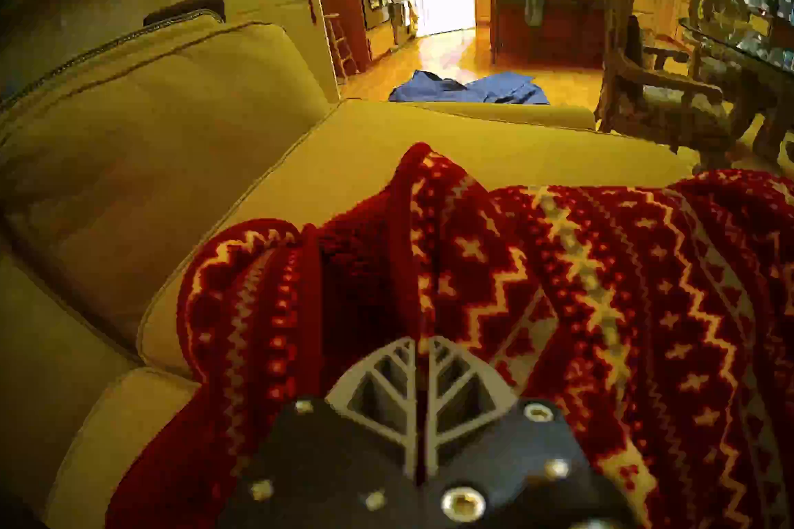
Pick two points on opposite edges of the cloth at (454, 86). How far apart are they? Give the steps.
Actual span ≈ 112.8 cm
Edge pixels: (399, 85), (540, 88)
Span in pixels = sqrt((540 - 399)^2 + (88 - 85)^2) = 141 px
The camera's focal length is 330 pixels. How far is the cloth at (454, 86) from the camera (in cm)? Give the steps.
Depth = focal length * actual span / span in pixels = 330 * 112.8 / 141 = 264.0 cm
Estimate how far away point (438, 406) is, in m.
0.08
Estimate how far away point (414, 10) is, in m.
4.01
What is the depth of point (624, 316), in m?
0.14
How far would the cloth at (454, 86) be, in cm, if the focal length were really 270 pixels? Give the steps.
Depth = focal length * actual span / span in pixels = 270 * 112.8 / 141 = 216.0 cm
